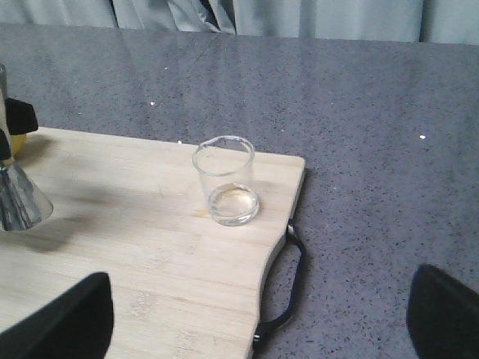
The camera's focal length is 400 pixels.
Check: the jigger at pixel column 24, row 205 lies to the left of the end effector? yes
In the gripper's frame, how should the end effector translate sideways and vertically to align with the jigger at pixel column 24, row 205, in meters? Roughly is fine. It's 0.18 m left and 0.05 m down in the gripper's frame.
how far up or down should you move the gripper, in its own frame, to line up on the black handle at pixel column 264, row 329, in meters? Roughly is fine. Move the gripper 0.11 m down.
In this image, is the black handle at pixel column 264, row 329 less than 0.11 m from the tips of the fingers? no
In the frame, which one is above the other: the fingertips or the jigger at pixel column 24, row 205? The jigger at pixel column 24, row 205 appears above the fingertips in the frame.
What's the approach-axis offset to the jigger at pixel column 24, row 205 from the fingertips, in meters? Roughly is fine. Around 0.19 m forward.
